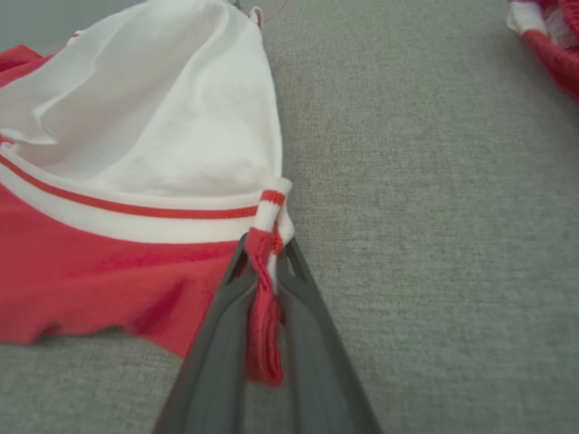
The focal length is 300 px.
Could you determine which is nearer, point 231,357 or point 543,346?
point 231,357

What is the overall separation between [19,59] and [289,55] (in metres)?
0.203

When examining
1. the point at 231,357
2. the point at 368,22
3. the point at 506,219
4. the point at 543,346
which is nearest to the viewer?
the point at 231,357

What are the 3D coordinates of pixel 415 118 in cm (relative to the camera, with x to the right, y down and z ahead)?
(5.6, -4.5, 14.0)

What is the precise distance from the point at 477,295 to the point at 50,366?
0.477 ft

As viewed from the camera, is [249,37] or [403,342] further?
[249,37]

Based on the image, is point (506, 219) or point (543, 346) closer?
point (543, 346)

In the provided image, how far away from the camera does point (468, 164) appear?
0.123 m

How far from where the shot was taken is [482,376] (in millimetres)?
86

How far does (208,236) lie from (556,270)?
0.112 metres

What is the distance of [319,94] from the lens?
0.158 m

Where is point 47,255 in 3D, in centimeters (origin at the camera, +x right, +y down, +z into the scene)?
(-9.6, 1.5, 10.8)

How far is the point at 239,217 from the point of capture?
0.104 meters

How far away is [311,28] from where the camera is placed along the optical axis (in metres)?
0.207

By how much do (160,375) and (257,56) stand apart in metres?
0.130

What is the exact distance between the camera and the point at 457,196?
0.380 ft

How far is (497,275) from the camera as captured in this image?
100 mm

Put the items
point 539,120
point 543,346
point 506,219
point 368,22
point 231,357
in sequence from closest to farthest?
1. point 231,357
2. point 543,346
3. point 506,219
4. point 539,120
5. point 368,22

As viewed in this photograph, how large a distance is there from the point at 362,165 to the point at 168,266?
8.7cm

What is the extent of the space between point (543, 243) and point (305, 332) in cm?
8.9

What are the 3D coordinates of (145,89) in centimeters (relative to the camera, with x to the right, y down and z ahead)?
(-6.3, -5.7, 12.5)

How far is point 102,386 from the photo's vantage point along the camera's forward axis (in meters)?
0.091

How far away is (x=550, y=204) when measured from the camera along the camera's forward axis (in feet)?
0.364
